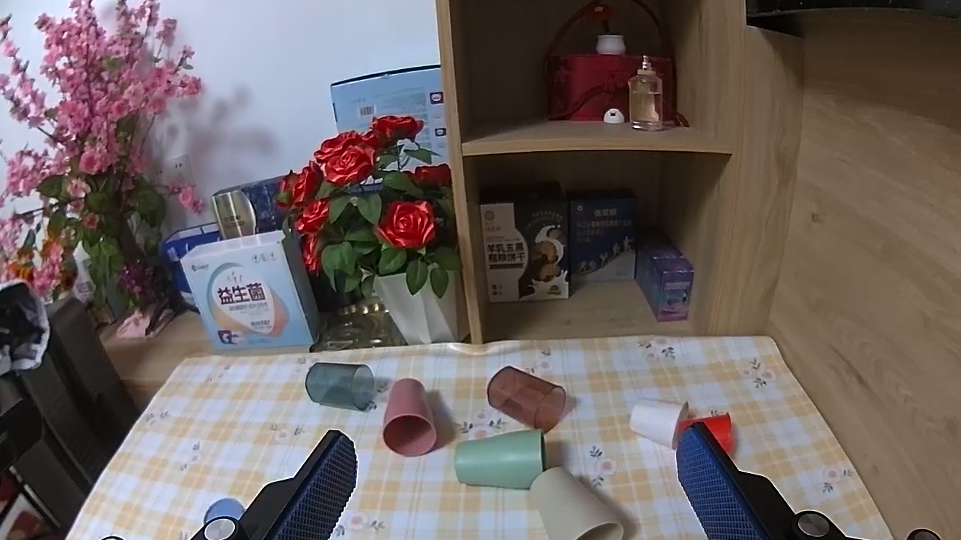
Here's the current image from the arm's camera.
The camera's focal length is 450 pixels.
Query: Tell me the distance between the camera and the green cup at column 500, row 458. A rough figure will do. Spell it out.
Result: four hundred eighty millimetres
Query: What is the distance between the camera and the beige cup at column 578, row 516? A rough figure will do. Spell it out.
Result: three hundred ninety-seven millimetres
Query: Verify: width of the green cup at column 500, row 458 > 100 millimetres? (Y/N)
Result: N
